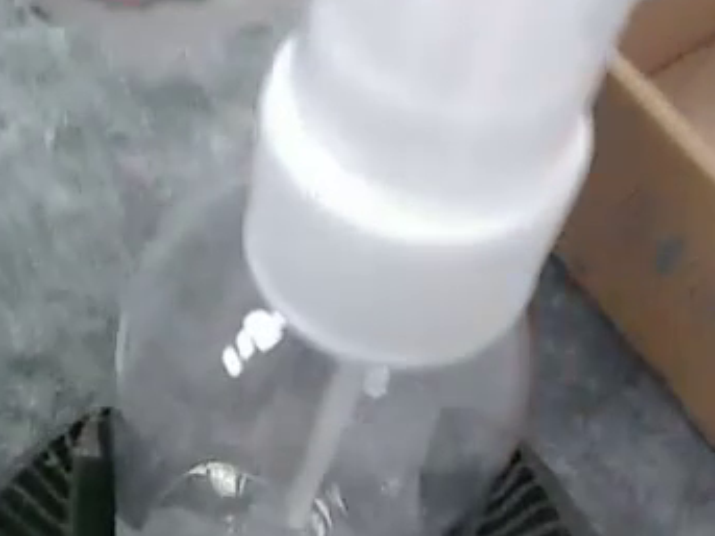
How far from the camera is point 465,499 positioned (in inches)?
4.24

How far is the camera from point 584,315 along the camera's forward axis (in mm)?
231

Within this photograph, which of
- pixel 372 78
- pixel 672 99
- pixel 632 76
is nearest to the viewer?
pixel 372 78

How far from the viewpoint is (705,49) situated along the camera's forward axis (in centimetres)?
28.0

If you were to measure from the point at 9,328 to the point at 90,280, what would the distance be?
20 mm

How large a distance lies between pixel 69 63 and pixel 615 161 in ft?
0.421

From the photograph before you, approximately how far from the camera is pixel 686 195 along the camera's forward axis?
0.197m

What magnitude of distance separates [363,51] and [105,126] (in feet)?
0.537

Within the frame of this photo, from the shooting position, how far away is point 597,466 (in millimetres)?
214

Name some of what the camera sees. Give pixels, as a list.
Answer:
- clear bottle (326, 368)

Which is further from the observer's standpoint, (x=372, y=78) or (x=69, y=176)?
(x=69, y=176)

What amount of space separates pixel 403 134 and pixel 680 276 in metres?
0.155

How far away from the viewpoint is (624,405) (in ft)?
0.731

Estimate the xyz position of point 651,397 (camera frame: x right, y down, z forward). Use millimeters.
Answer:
(67, 29, 226)

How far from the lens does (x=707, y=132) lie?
10.47 inches

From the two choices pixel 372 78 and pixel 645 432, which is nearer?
pixel 372 78

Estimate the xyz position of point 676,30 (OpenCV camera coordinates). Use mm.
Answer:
(85, -64, 261)

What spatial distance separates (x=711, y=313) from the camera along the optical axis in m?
0.209
